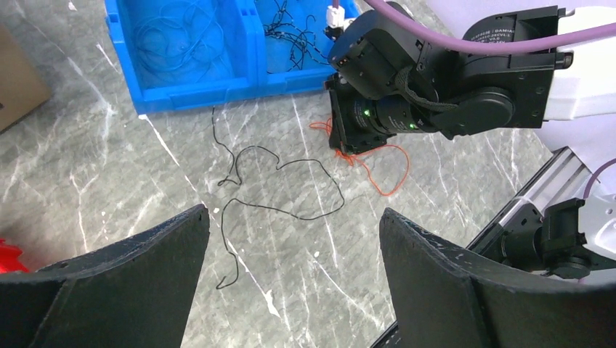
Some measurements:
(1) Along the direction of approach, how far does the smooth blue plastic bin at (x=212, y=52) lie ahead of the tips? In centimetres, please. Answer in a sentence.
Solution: The along-axis distance from the fingertips to the smooth blue plastic bin works out to 36.0 centimetres.
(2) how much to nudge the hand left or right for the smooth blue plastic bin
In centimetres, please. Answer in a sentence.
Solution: Taken left-right from the claw, the smooth blue plastic bin is located 14.1 centimetres to the left.
